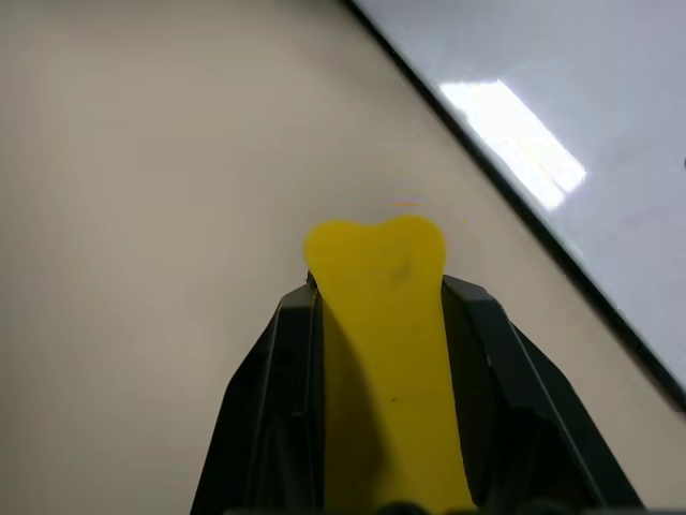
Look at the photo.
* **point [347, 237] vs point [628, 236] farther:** point [628, 236]
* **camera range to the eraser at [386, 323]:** 89 mm
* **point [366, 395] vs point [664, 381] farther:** point [664, 381]
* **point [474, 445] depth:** 71 mm
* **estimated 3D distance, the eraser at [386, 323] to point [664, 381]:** 119 mm
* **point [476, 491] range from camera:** 70 mm
